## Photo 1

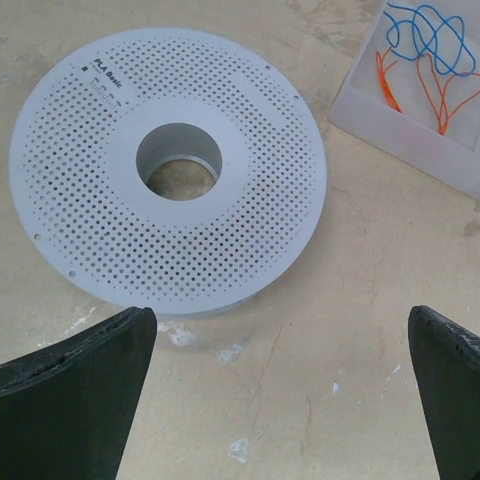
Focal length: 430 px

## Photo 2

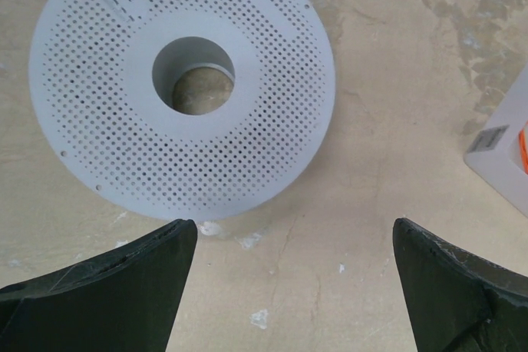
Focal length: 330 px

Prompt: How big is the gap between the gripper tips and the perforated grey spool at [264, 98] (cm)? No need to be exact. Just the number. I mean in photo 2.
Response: 11

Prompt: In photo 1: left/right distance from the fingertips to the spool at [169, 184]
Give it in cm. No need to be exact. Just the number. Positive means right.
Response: -10

